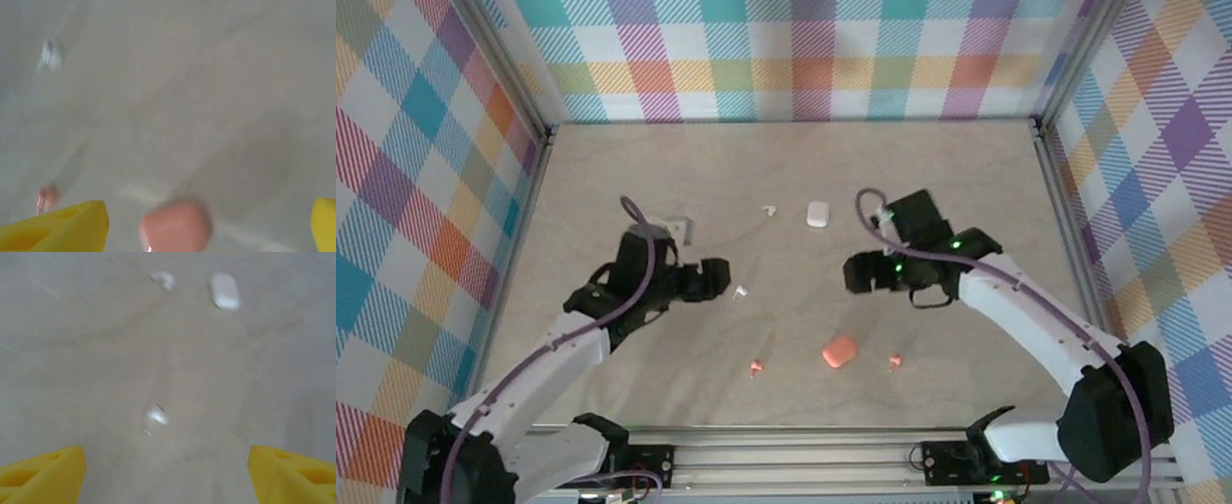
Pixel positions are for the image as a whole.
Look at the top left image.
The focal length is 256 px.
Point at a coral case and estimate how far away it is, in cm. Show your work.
Pixel: (175, 231)
Edge pixels: (140, 240), (209, 223)
Size in pixels = sqrt((209 - 140)^2 + (240 - 223)^2) = 71 px
Actual size: about 6.6 cm
Depth = focal length * actual size / size in pixels = 256 * 6.6 / 71 = 23.8 cm
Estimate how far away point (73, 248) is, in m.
0.072
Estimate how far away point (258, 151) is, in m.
0.218
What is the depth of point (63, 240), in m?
0.067
